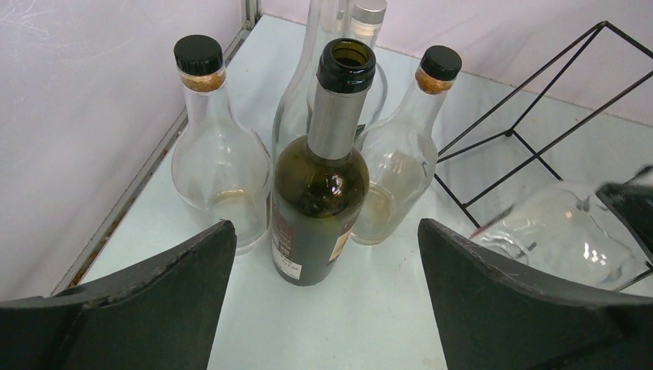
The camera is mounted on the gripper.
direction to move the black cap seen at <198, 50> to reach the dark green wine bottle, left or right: right
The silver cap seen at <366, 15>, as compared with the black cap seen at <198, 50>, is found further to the right in the image.
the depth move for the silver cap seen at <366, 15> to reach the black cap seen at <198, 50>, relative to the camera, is closer
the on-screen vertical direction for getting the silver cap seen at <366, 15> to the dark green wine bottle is down
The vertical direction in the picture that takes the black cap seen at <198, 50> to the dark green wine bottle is down.
